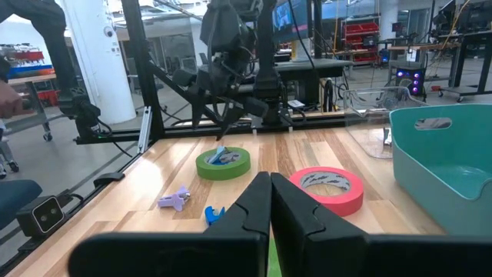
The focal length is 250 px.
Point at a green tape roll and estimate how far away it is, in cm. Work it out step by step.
Position in the image: (214, 172)
Opposite edges: (197, 167), (249, 160)
Apparent size = √((249 − 197)² + (167 − 160)²) = 52 px
Physical size ≈ 11.1 cm
Distance = focal length × physical size / apparent size = 250 × 11.1 / 52 = 53.4 cm
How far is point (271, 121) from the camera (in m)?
0.751
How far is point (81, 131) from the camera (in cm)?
78.6
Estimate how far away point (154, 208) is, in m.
0.431
